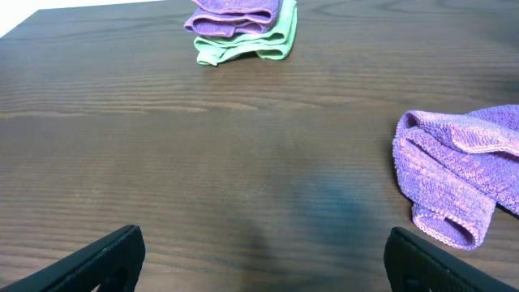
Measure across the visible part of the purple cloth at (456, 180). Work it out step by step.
True span ~ 10.6 cm
Edge pixels: (456, 114), (456, 246)
Span in the image = 246 - 114 = 132 px
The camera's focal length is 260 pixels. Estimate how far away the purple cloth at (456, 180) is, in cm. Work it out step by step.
Depth = focal length * true span / span in the image = 260 * 10.6 / 132 = 20.9 cm
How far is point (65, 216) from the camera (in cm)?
24.3
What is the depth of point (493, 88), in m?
0.30
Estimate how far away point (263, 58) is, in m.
0.38
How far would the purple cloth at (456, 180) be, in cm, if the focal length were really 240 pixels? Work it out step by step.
Depth = focal length * true span / span in the image = 240 * 10.6 / 132 = 19.3 cm
